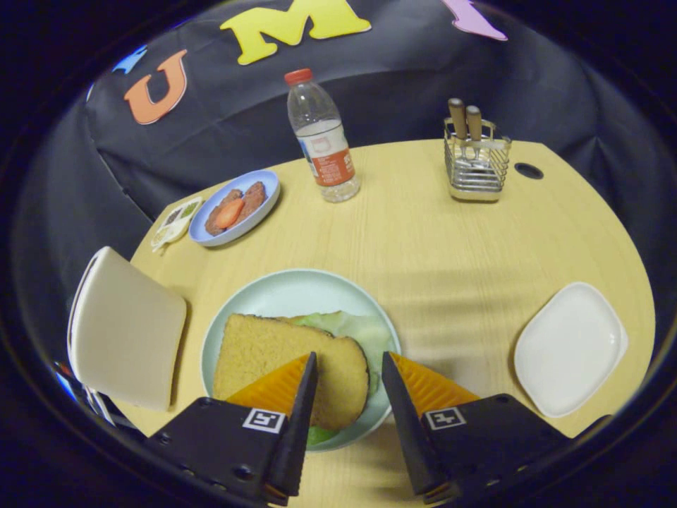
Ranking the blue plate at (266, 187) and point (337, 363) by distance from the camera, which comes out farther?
the blue plate at (266, 187)
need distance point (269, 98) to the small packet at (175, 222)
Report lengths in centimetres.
about 44.5 centimetres
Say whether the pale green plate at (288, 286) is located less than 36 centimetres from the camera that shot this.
yes
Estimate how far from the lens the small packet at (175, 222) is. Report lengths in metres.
about 0.456 metres
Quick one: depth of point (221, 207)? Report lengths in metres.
about 0.411 metres
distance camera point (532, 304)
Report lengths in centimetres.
about 15.9 centimetres
